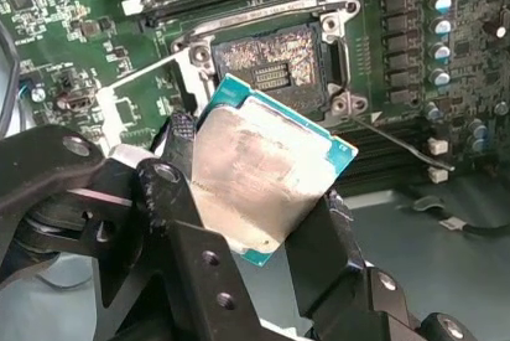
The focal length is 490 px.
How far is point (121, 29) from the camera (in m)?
0.265
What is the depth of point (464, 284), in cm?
24.8
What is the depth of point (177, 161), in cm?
13.0
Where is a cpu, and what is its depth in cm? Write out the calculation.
Pixel: (270, 174)
Edge pixels: (195, 140), (311, 209)
Size in the image = √((311 - 195)² + (209 - 140)²) = 135 px
True size ≈ 4.1 cm
Depth = focal length × true size / size in the image = 490 × 4.1 / 135 = 14.9 cm
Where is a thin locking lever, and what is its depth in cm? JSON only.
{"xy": [400, 141], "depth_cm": 29.7}
